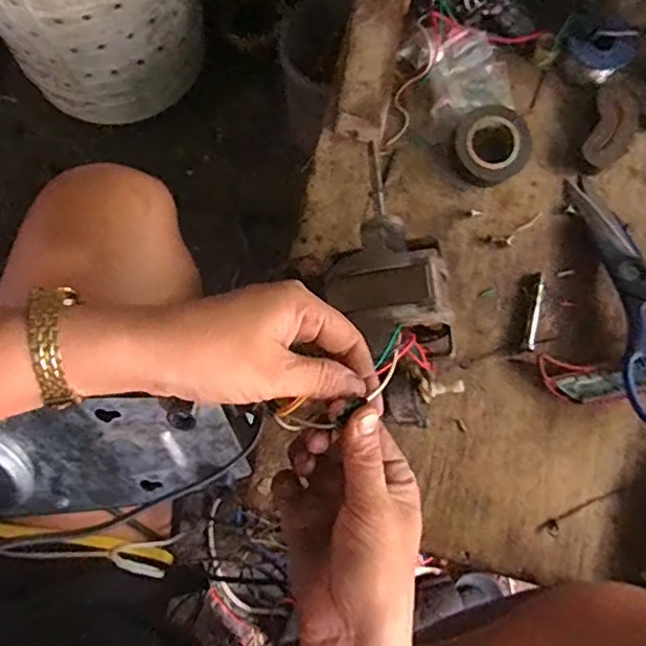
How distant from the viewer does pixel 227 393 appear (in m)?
0.284

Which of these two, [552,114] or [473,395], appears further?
[552,114]

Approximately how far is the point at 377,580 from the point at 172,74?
69.3 cm

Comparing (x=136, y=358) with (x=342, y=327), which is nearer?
(x=136, y=358)

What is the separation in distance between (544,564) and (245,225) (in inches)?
22.45

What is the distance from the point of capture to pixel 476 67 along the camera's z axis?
50.6 cm

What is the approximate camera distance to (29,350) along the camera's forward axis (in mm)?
257

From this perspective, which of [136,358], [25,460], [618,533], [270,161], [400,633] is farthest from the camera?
[270,161]

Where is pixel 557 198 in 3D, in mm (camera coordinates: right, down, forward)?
(187, -101, 492)

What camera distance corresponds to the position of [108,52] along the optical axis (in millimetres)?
667

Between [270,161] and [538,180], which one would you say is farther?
[270,161]

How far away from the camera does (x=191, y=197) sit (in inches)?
33.72

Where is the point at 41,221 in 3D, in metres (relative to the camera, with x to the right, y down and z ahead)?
(-0.195, -0.071, 0.407)

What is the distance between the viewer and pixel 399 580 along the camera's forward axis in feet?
0.981

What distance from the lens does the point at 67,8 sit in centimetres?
59.0

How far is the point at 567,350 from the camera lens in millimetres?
464

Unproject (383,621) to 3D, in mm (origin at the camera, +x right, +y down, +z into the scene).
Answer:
(27, 138, 290)

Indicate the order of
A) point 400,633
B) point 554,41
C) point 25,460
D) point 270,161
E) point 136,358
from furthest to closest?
point 270,161 → point 554,41 → point 25,460 → point 400,633 → point 136,358

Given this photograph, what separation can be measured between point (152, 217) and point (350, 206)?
15.9 cm

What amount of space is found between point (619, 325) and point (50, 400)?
39.3cm

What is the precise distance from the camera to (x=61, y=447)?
0.349 m

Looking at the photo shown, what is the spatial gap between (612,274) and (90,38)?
57.0 centimetres

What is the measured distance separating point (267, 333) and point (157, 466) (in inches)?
4.54
